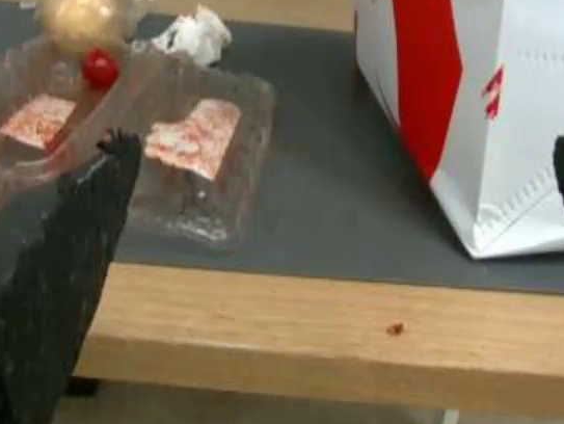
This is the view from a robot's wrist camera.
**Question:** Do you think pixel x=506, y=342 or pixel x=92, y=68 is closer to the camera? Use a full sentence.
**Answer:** Of pixel x=506, y=342 and pixel x=92, y=68, the camera is closer to pixel x=506, y=342.

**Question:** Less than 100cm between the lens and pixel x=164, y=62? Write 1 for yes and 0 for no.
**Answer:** 1

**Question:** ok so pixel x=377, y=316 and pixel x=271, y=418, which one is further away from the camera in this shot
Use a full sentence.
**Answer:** Of the two, pixel x=377, y=316 and pixel x=271, y=418, the farther is pixel x=271, y=418.

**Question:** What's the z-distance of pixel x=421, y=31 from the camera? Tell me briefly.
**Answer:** The image puts pixel x=421, y=31 at a depth of 30.4cm.

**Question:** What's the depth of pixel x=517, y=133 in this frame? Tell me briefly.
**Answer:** In camera coordinates, pixel x=517, y=133 has a depth of 27.7cm.

